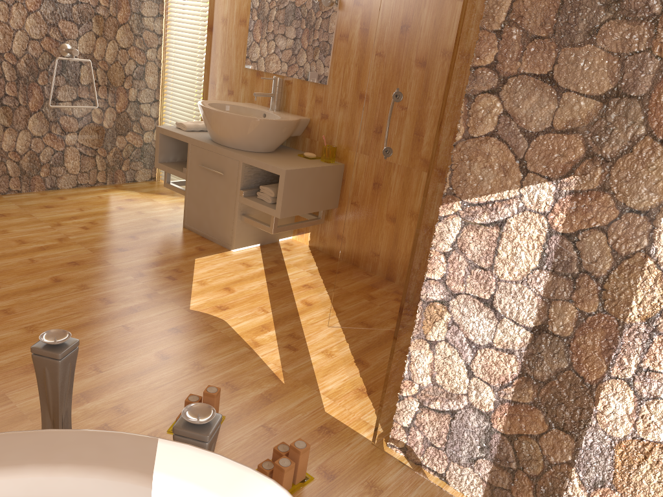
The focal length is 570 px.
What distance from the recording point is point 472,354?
1.60 metres

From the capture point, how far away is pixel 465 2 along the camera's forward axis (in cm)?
144

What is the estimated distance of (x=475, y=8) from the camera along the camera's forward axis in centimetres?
143

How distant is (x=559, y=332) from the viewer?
1433 mm

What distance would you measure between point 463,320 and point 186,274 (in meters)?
1.76

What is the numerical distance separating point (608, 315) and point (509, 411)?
0.39 meters

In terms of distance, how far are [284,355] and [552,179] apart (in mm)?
1345

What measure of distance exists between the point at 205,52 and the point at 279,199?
1549 millimetres

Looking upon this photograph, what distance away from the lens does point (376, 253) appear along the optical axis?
2488 millimetres

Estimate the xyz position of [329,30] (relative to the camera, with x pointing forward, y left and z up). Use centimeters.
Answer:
(324, 1, 123)

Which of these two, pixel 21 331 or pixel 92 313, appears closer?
pixel 21 331

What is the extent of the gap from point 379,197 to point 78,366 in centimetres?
132

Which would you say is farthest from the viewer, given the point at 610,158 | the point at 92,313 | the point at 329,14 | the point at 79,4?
the point at 79,4

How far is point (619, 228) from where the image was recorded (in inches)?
51.4

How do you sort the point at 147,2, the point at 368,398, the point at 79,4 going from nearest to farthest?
the point at 368,398 < the point at 79,4 < the point at 147,2

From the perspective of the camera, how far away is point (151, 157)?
4405 millimetres

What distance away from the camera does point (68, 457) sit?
708mm

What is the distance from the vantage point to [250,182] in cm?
326

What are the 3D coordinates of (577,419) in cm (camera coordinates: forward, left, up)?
(144, -62, -43)

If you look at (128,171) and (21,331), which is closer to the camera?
(21,331)

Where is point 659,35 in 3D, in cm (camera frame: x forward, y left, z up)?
(119, -68, 44)

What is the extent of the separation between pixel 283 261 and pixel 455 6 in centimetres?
168

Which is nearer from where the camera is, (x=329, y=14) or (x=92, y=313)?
(x=92, y=313)
